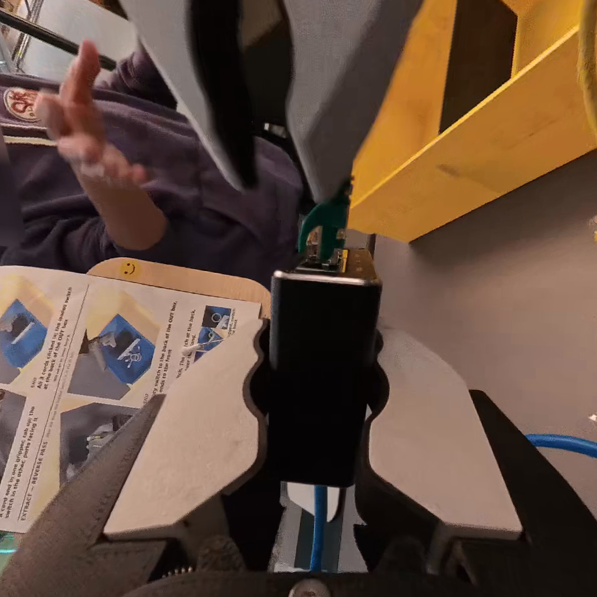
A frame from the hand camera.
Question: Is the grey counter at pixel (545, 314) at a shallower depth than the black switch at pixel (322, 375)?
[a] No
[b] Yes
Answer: a

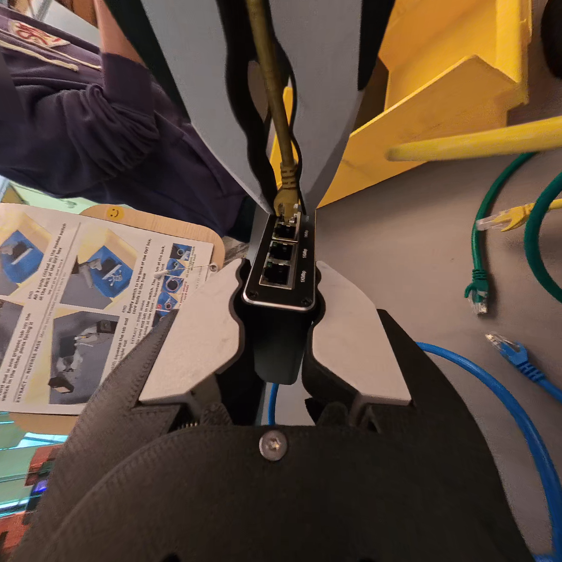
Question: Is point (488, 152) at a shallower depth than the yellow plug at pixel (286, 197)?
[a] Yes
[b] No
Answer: a

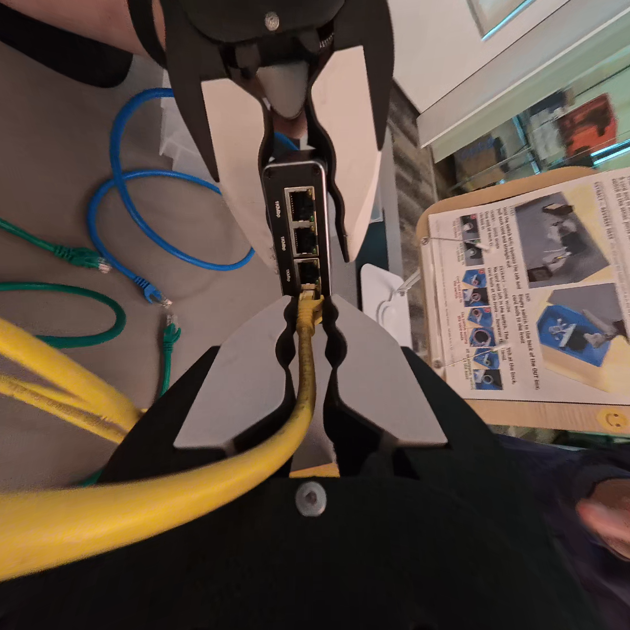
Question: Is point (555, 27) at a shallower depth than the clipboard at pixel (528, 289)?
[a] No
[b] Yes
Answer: a

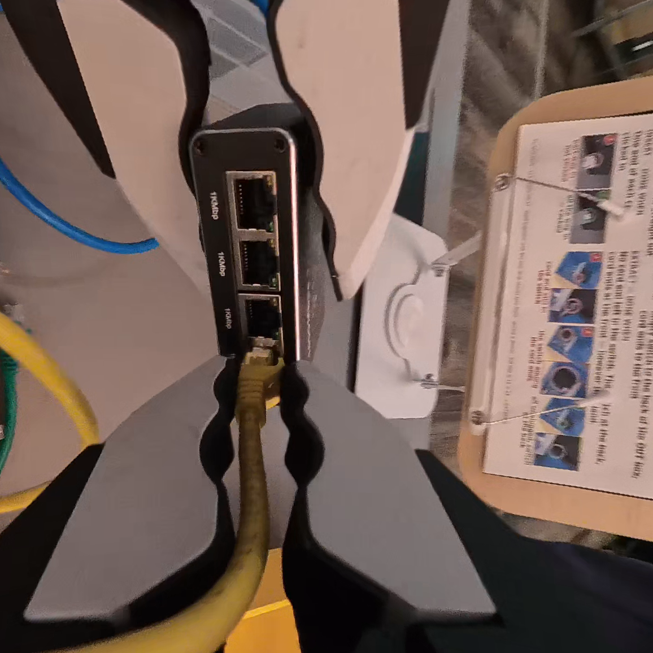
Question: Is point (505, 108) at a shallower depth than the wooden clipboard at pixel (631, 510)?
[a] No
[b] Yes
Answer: a

